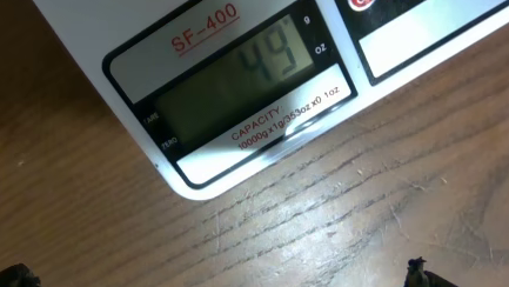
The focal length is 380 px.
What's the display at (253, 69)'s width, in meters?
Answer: 0.019 meters
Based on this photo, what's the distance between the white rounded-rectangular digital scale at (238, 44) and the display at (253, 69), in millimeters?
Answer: 10 millimeters
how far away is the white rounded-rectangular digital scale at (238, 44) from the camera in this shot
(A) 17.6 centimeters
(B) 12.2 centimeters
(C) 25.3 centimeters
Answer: (B) 12.2 centimeters
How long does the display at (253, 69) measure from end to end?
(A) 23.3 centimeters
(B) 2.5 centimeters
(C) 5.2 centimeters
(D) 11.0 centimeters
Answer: (C) 5.2 centimeters
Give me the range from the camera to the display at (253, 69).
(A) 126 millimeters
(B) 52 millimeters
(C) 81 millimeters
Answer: (A) 126 millimeters
